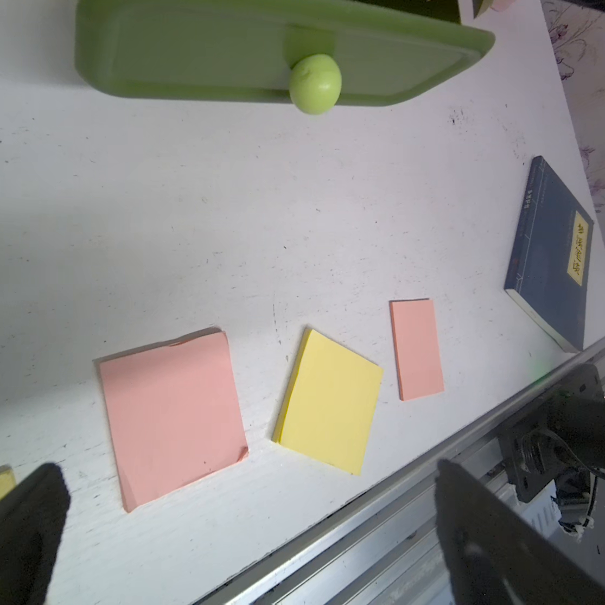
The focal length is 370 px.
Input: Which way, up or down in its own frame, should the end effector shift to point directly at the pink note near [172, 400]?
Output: down
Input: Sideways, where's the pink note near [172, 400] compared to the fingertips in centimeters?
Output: left 5.1
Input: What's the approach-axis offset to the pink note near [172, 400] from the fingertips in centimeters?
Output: 9.8
